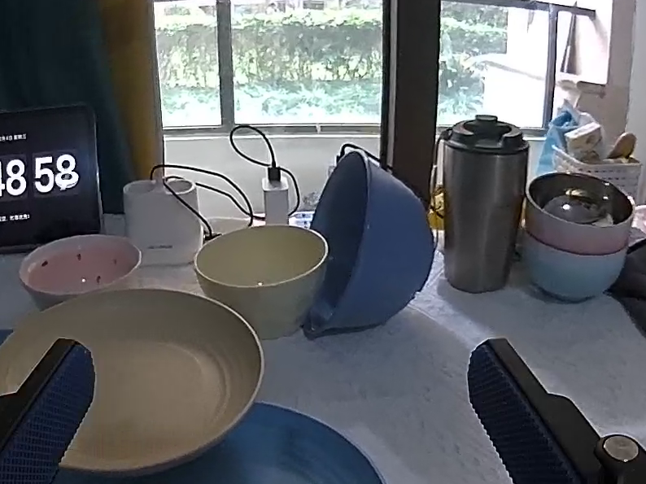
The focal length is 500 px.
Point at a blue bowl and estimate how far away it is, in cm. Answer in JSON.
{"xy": [369, 217], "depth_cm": 36.9}
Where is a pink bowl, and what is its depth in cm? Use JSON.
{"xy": [63, 269], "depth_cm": 47.8}
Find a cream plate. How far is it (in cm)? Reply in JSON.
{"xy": [180, 364], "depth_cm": 35.1}
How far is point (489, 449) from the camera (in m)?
0.289
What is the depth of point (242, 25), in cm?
203.9
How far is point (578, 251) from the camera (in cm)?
40.2
